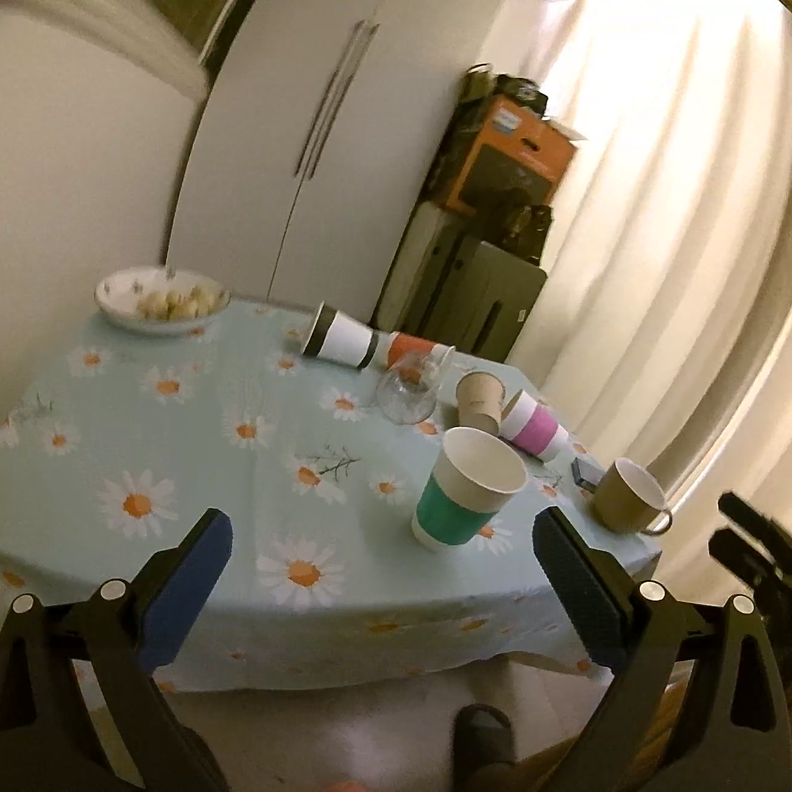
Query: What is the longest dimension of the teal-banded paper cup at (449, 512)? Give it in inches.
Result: I'd guess 3.9 in.
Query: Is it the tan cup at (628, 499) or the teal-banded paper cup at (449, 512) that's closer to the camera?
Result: The teal-banded paper cup is nearer.
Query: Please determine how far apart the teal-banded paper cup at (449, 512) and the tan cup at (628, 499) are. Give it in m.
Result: It's about 0.273 m.
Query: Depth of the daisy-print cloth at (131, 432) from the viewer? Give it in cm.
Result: About 27.9 cm.
